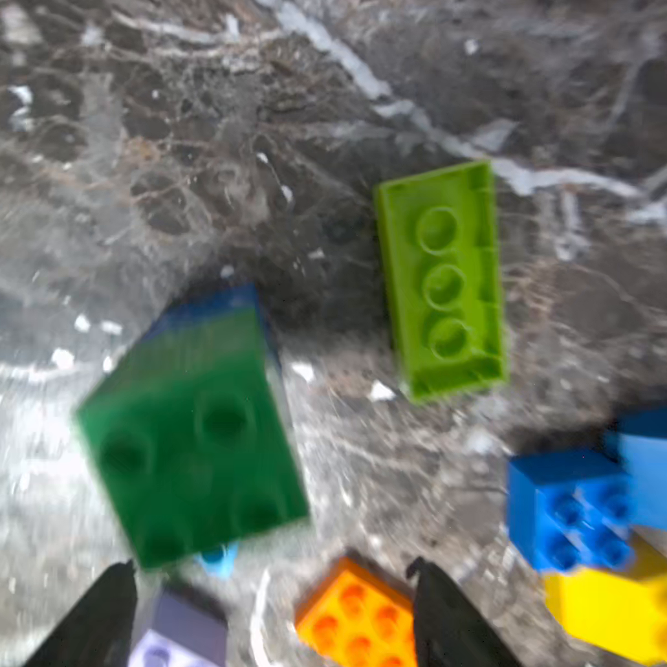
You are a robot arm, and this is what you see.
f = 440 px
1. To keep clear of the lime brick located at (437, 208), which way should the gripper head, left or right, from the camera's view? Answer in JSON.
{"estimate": "left"}
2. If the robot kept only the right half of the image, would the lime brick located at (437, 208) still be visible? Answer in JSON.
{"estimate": "yes"}
